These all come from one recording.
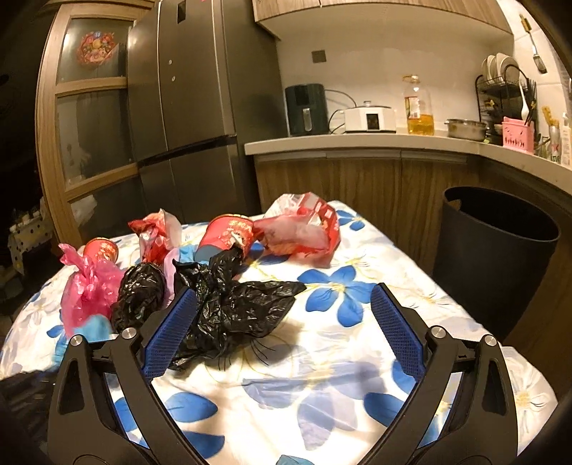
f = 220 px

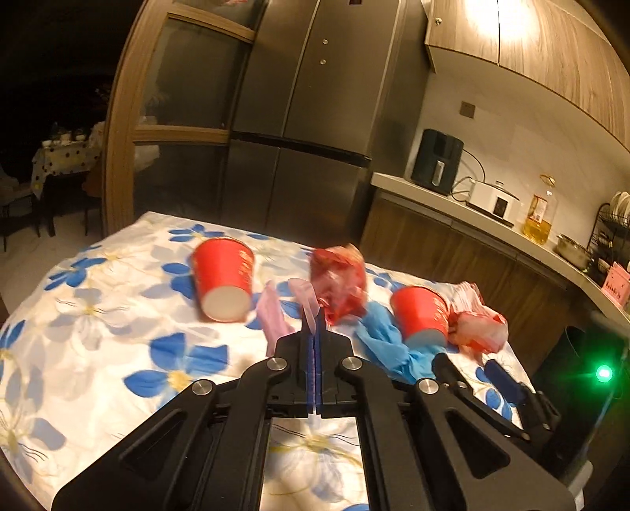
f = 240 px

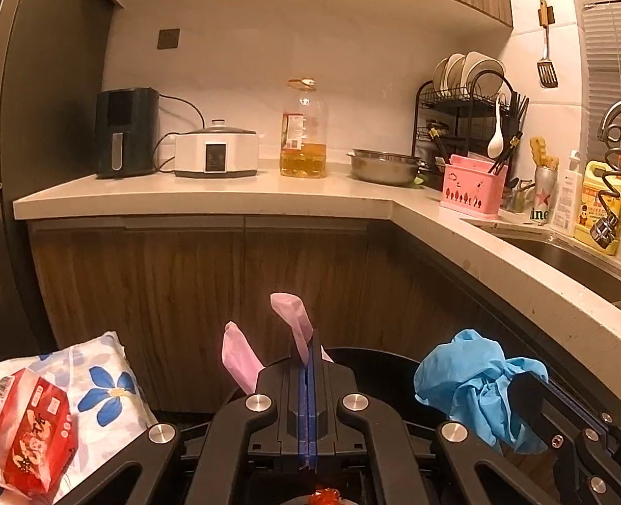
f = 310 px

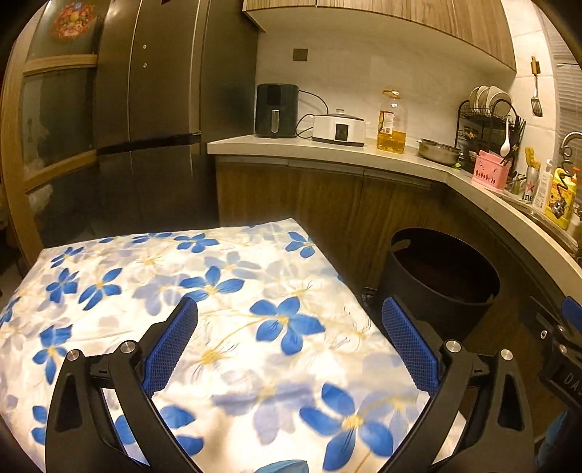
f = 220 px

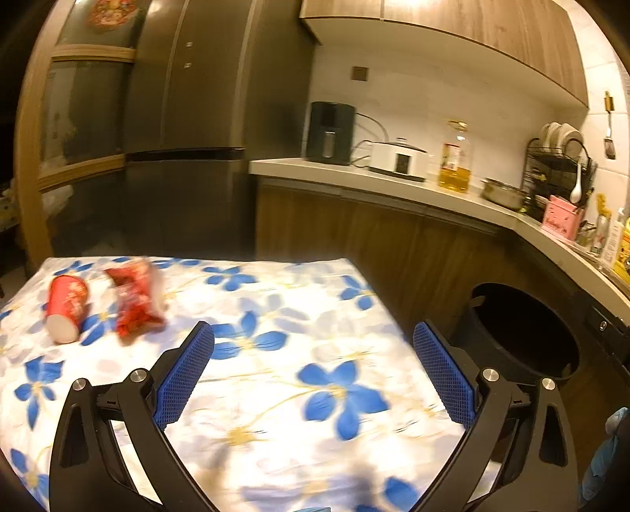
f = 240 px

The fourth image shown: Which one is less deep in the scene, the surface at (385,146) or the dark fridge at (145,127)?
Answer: the dark fridge at (145,127)
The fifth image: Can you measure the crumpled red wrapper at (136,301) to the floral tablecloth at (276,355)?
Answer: 173 mm
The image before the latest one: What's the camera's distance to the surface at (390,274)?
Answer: 314 mm
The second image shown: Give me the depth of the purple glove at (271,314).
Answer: 153 mm
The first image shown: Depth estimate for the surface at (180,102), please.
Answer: 764 mm
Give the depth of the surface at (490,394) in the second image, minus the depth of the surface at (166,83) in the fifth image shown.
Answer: -448 mm
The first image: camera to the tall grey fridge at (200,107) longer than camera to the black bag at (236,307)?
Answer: yes
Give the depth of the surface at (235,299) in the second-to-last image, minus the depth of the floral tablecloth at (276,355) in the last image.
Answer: 52 mm
